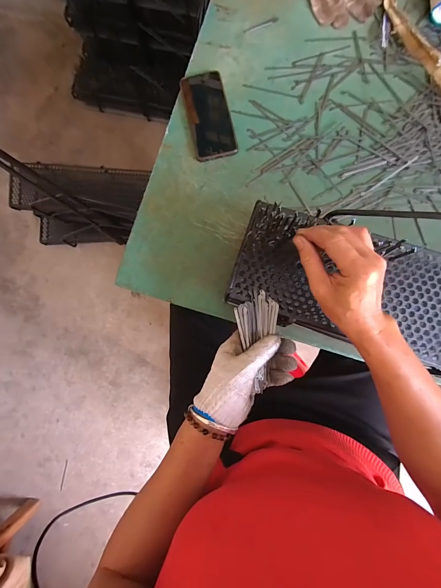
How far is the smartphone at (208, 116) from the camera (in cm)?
48.3
